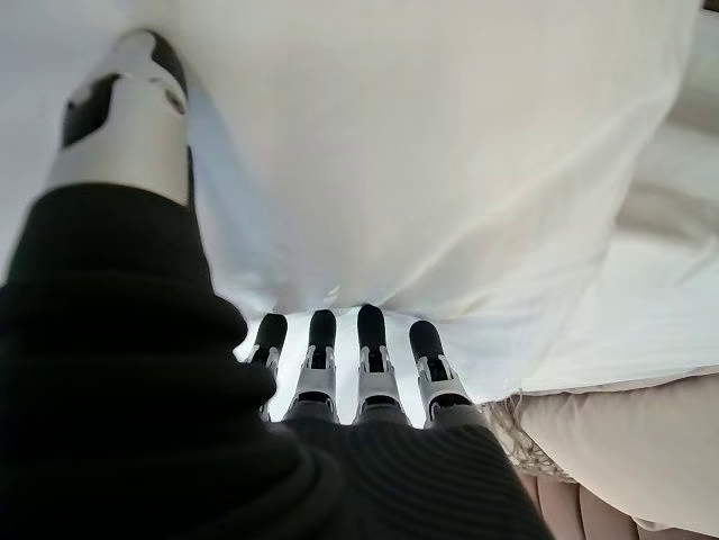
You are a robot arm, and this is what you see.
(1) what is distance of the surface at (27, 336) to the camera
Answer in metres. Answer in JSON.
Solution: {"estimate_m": 0.051}
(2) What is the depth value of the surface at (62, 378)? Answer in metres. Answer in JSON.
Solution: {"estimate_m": 0.047}
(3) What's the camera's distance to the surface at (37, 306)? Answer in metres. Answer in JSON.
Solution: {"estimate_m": 0.050}
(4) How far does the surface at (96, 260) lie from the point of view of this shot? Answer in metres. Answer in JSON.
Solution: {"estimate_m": 0.054}
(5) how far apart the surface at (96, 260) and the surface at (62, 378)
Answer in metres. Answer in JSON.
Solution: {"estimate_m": 0.017}
